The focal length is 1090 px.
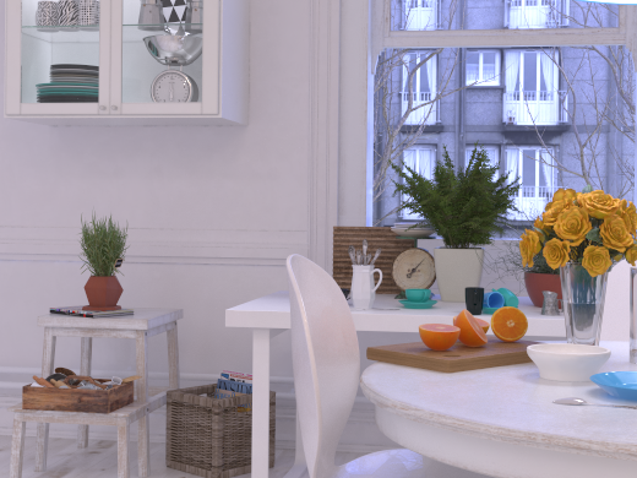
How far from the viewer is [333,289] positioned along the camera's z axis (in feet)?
6.82

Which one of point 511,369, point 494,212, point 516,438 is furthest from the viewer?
point 494,212

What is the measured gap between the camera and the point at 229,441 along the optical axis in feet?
12.3

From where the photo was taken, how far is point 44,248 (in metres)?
4.37

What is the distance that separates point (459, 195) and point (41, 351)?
1.91 m

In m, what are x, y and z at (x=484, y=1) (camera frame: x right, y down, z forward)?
(0.65, -0.92, 4.19)

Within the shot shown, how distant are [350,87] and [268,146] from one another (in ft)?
1.28

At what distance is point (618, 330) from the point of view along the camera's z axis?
2823mm

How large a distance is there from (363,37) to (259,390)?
158cm

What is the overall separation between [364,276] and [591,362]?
1447 mm

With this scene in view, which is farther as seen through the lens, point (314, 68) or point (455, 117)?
point (455, 117)

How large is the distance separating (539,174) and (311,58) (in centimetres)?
350

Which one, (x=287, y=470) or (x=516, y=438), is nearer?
(x=516, y=438)

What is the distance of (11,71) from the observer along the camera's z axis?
3.97 m

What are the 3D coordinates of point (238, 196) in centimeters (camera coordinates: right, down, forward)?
(-31, -17, 424)

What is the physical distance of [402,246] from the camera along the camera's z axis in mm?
3818

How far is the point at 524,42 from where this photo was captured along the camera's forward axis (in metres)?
4.15

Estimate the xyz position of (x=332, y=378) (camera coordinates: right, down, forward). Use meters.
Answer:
(0.03, 0.26, 2.05)

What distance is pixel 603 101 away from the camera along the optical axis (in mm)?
7204

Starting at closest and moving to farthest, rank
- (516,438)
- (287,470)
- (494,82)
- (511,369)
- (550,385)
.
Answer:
(516,438), (550,385), (511,369), (287,470), (494,82)

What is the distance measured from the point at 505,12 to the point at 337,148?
0.84 meters

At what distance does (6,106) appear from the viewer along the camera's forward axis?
13.1 feet
